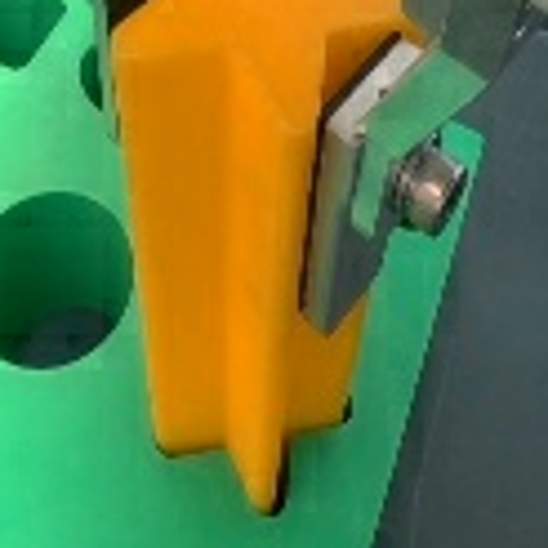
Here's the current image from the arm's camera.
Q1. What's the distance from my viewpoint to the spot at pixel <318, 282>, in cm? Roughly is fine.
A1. 13

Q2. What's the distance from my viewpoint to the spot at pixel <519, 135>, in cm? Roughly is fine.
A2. 33

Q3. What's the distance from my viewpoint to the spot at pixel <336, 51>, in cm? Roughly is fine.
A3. 12

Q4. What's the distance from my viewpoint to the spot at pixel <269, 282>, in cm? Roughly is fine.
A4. 13

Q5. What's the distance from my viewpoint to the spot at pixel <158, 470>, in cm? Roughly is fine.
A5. 18

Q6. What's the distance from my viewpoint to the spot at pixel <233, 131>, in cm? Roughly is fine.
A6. 12

